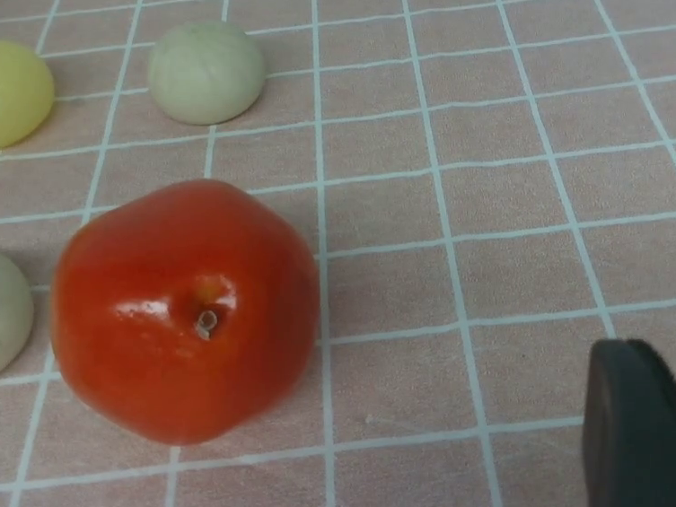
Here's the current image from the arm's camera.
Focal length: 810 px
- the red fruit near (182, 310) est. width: 7.7 centimetres
